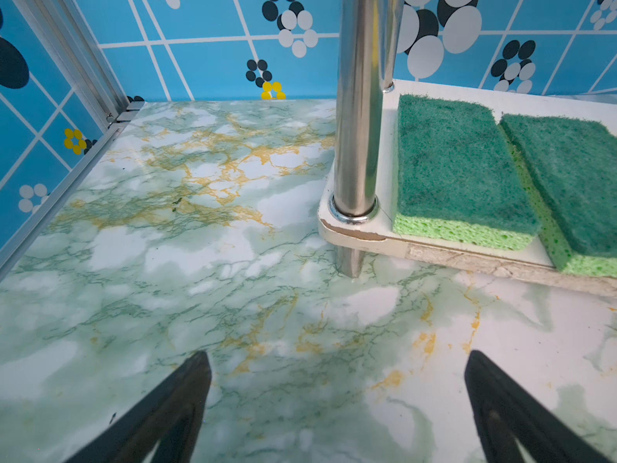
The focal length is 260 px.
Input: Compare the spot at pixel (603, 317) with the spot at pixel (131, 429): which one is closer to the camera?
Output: The spot at pixel (131, 429) is in front.
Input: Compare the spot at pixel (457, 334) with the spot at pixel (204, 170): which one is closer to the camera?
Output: The spot at pixel (457, 334) is in front.
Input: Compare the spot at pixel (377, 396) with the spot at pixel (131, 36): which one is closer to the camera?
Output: The spot at pixel (377, 396) is in front.
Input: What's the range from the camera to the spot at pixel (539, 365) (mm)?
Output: Approximately 156 millimetres.
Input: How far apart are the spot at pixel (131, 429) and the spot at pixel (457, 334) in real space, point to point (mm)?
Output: Best guess: 177 millimetres.
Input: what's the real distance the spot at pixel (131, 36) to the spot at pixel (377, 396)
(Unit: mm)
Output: Close to 482 millimetres.
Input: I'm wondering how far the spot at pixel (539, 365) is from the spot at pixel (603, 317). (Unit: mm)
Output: The distance is about 67 millimetres.
